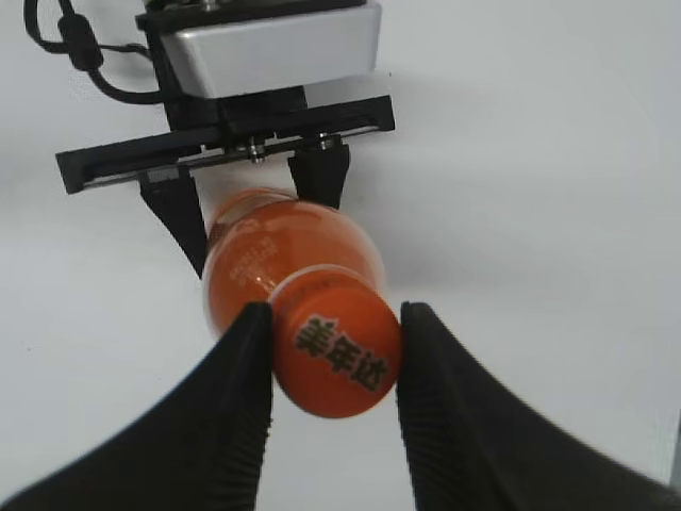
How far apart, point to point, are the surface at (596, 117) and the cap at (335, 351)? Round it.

34 centimetres.

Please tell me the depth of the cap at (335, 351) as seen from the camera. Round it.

11 centimetres.

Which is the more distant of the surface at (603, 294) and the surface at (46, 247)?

The surface at (603, 294).

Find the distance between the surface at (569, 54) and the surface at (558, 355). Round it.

22 centimetres.

